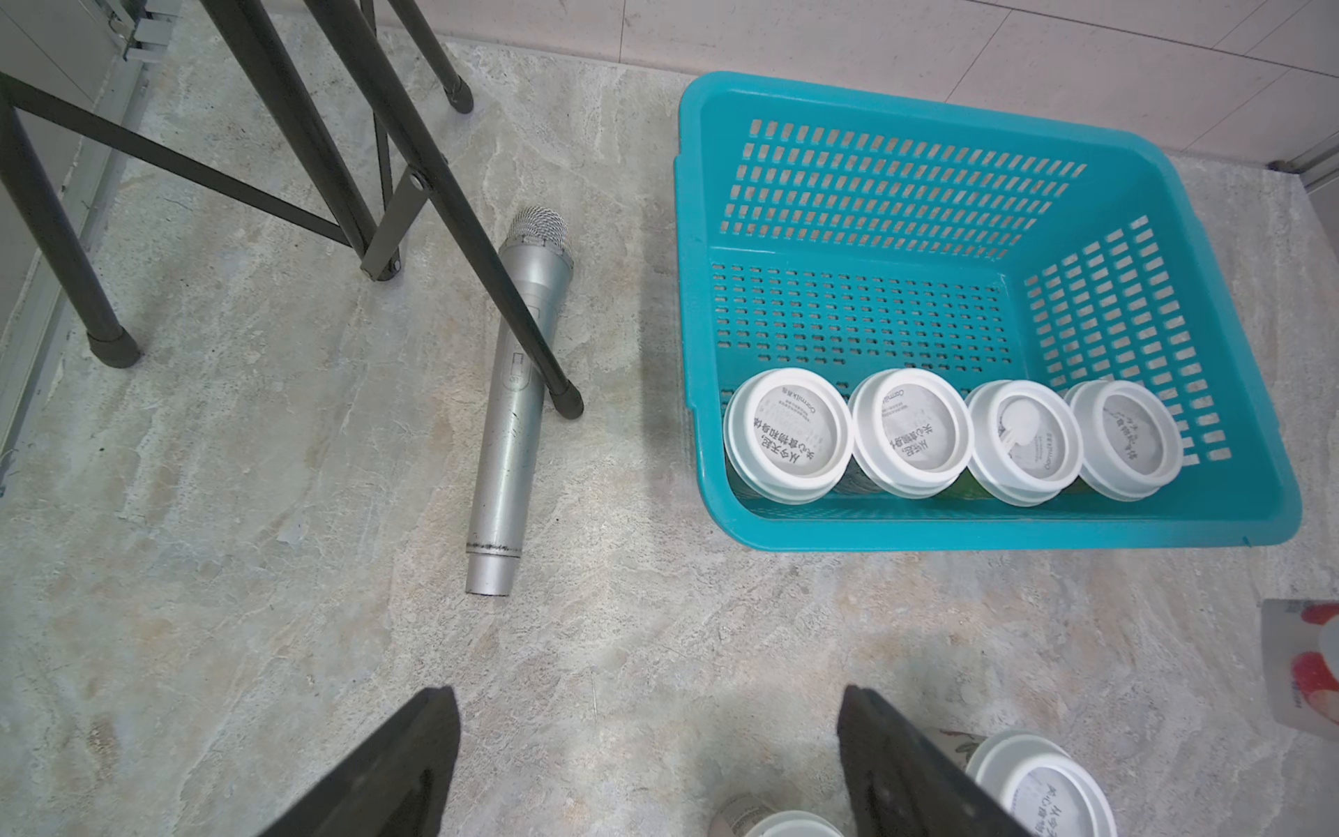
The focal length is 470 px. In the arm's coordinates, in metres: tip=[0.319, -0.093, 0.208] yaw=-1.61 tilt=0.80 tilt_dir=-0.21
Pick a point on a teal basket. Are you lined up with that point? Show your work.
Teal basket: at (978, 245)
Going straight down, the gripper lands at: (595, 635)
Offset right in the picture: about 0.300 m
Offset up in the picture: about 0.274 m
Picture right, in the arm's axes = (cos(yaw), sin(yaw)) = (cos(-1.61), sin(-1.61)) = (-0.039, -0.999)
Picture up, in the arm's axes = (-sin(yaw), cos(yaw)) = (0.999, -0.039)
Move = offset right * picture right + offset up * picture up = 0.300 * (-0.039, -0.999) + 0.274 * (0.999, -0.039) = (0.262, -0.310) m
New position = tip + move = (0.319, -0.093) + (0.262, -0.310) = (0.581, -0.403) m
Distance to move = sqrt(0.262^2 + (-0.310)^2) = 0.406 m
Lined up (within 0.02 m)? 0.406 >= 0.02, so no
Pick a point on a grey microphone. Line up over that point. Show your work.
Grey microphone: at (537, 259)
Going straight down, the gripper lands at: (595, 635)
Offset right in the picture: about -0.046 m
Offset up in the picture: about 0.208 m
Picture right, in the arm's axes = (cos(yaw), sin(yaw)) = (cos(-1.61), sin(-1.61)) = (-0.039, -0.999)
Picture up, in the arm's axes = (-sin(yaw), cos(yaw)) = (0.999, -0.039)
Move = offset right * picture right + offset up * picture up = -0.046 * (-0.039, -0.999) + 0.208 * (0.999, -0.039) = (0.210, 0.038) m
New position = tip + move = (0.319, -0.093) + (0.210, 0.038) = (0.529, -0.055) m
Distance to move = sqrt(0.210^2 + 0.038^2) = 0.213 m
Already lined up (within 0.02 m)? 0.213 >= 0.02, so no
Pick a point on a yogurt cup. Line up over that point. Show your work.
Yogurt cup: at (788, 416)
Going straight down, the gripper lands at: (595, 635)
Offset right in the picture: about 0.099 m
Offset up in the picture: about 0.108 m
Picture right, in the arm's axes = (cos(yaw), sin(yaw)) = (cos(-1.61), sin(-1.61)) = (-0.039, -0.999)
Picture up, in the arm's axes = (-sin(yaw), cos(yaw)) = (0.999, -0.039)
Move = offset right * picture right + offset up * picture up = 0.099 * (-0.039, -0.999) + 0.108 * (0.999, -0.039) = (0.104, -0.103) m
New position = tip + move = (0.319, -0.093) + (0.104, -0.103) = (0.423, -0.196) m
Distance to move = sqrt(0.104^2 + (-0.103)^2) = 0.146 m
Already lined up (within 0.02 m)? 0.146 >= 0.02, so no
